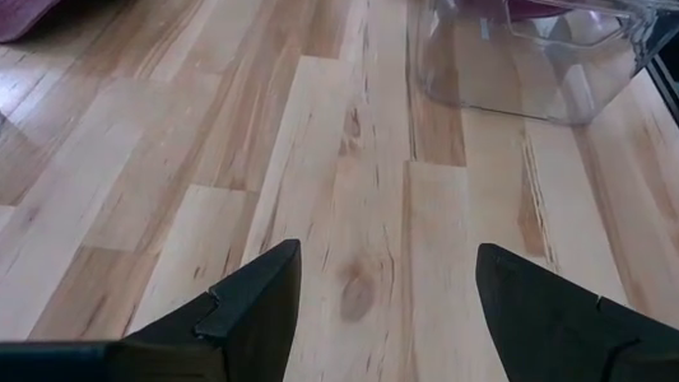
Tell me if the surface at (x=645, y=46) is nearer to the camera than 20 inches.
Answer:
Yes.
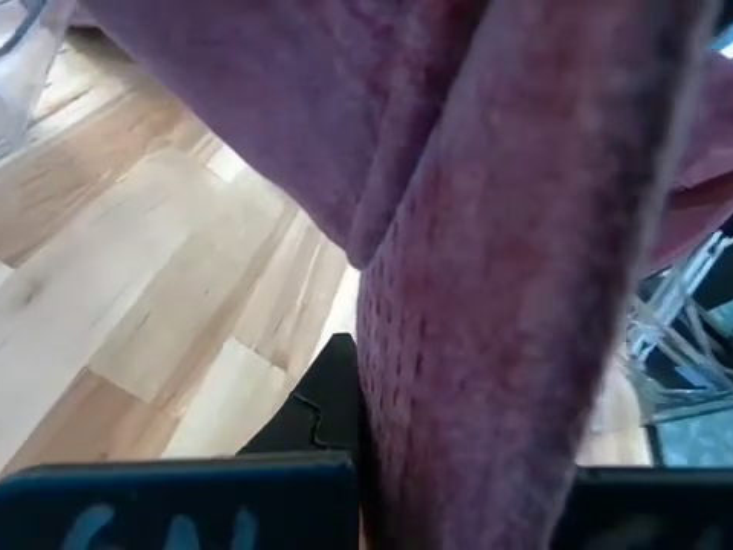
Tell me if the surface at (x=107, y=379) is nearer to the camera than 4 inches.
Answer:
No.
